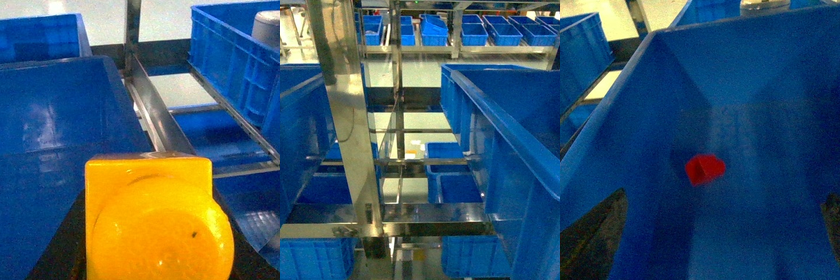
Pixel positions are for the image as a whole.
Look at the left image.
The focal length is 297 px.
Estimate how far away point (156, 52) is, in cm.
93.5
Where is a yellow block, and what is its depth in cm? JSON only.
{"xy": [159, 234], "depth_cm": 5.9}
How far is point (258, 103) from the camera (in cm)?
59.0
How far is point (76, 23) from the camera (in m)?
0.772
